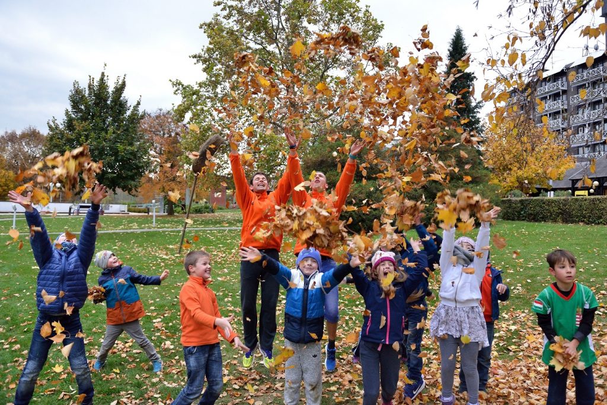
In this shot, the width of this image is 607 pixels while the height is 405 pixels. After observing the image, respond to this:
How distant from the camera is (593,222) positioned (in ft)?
64.9

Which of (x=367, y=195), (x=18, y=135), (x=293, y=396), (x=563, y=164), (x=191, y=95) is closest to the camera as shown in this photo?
(x=293, y=396)

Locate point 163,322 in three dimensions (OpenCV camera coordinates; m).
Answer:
(-2.30, 1.97, 6.86)

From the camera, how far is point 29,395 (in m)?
3.87

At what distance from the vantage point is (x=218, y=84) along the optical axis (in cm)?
2095

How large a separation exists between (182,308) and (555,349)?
315cm

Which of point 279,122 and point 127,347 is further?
point 279,122

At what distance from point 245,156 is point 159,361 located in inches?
106

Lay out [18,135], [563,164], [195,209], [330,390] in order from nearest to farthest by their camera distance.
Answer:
1. [330,390]
2. [563,164]
3. [195,209]
4. [18,135]

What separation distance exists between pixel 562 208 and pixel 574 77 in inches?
763

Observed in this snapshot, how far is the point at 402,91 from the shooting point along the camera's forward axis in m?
4.14

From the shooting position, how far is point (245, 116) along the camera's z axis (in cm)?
1717

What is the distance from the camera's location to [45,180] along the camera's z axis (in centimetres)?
369

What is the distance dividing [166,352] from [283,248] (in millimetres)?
2942

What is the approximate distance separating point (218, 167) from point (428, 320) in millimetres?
16155

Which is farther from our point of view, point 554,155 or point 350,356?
point 554,155

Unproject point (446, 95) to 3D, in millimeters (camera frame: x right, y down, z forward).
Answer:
(1515, -1133, 4426)

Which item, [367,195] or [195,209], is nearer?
[367,195]

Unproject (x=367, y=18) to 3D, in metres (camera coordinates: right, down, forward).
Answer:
(2.93, -8.50, 19.25)

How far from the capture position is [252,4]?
19.9 m

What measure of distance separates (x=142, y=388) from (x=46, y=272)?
5.57 ft

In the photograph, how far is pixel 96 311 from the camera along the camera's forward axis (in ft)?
24.1

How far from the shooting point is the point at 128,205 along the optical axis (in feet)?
139
